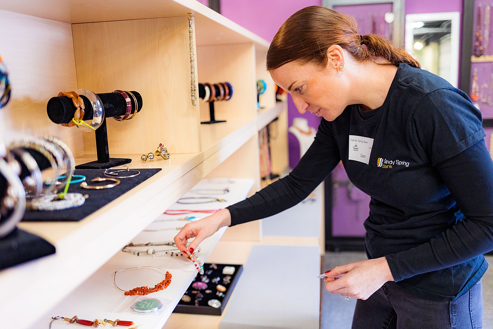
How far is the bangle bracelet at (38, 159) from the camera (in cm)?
54.9
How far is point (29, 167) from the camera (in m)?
0.483
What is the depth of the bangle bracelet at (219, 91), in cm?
173.7
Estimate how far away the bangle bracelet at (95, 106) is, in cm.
80.9
